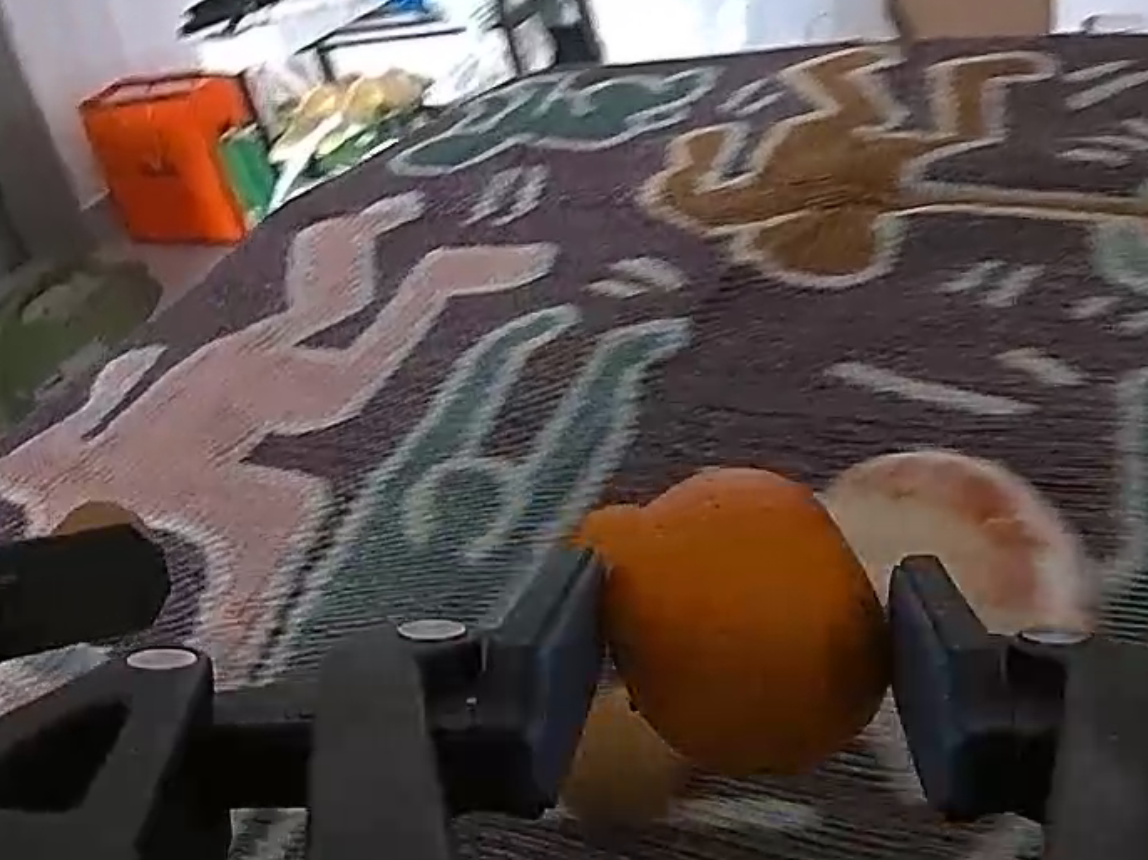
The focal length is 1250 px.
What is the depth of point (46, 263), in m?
2.623
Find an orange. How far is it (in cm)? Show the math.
Pixel: (742, 609)
Endpoints: (618, 671), (865, 578)
Size in the image = sqrt((865 - 618)^2 + (671 - 578)^2) = 264 px
Physical size: about 2.7 cm
Distance from the camera = focal length * physical size / size in the image = 1250 * 2.7 / 264 = 12.8 cm
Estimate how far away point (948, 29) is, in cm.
170.2
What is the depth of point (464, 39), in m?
1.830
